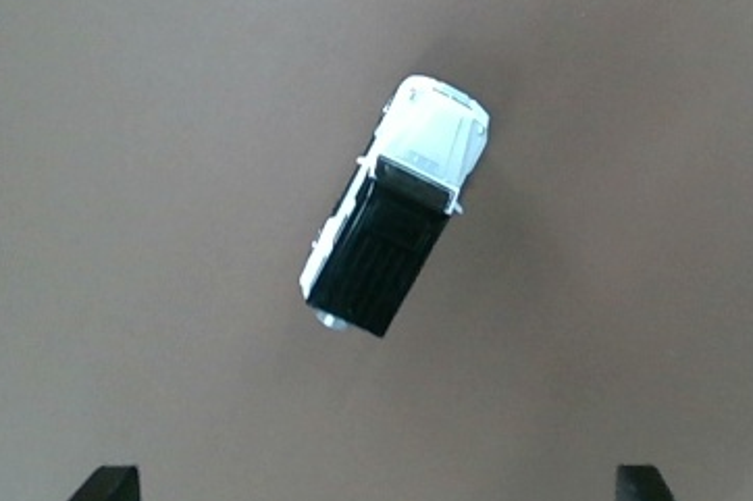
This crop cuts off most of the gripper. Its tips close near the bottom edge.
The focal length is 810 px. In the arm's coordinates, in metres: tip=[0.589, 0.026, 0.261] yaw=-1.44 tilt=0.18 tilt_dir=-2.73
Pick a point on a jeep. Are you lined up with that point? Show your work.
Jeep: at (394, 215)
Spot straight below the gripper: (384, 186)
Gap right in the image ≈ 0.004 m
Gap up in the image ≈ -0.014 m
Image right, in the arm's axes = (cos(yaw), sin(yaw)) = (cos(-1.44), sin(-1.44)) = (0.130, -0.991)
Image up, in the arm's axes = (-sin(yaw), cos(yaw)) = (0.991, 0.130)
Move = gap right × image right + gap up × image up = 0.004 × (0.130, -0.991) + (-0.014) × (0.991, 0.130) = (-0.013, -0.006) m
New position = tip + move = (0.589, 0.026) + (-0.013, -0.006) = (0.576, 0.020) m
Length of the move = √((-0.013)² + (-0.006)²) = 0.014 m
Lined up (within 0.02 m)? 0.014 < 0.02, so yes
